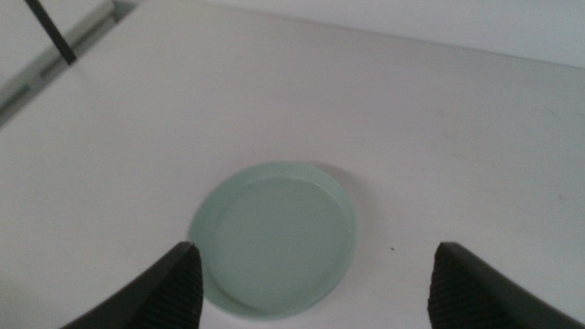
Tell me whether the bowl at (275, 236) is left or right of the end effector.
left
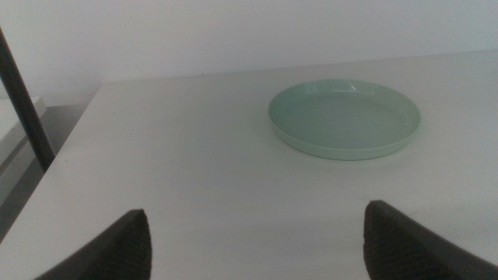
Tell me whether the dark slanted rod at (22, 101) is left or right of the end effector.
left
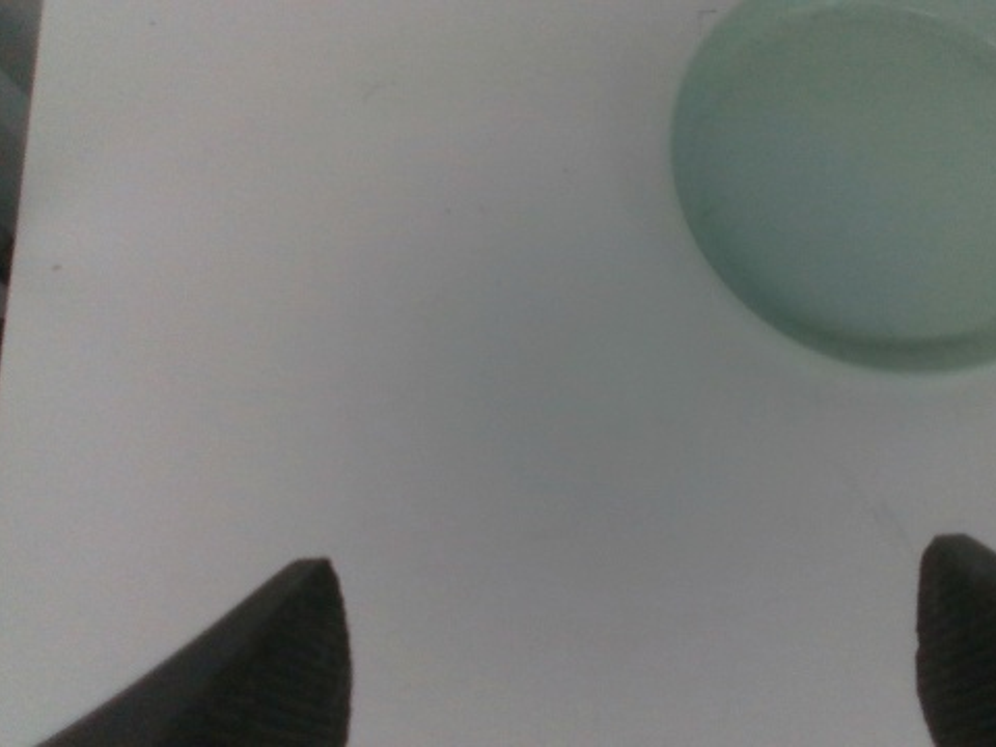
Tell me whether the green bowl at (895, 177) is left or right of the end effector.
right
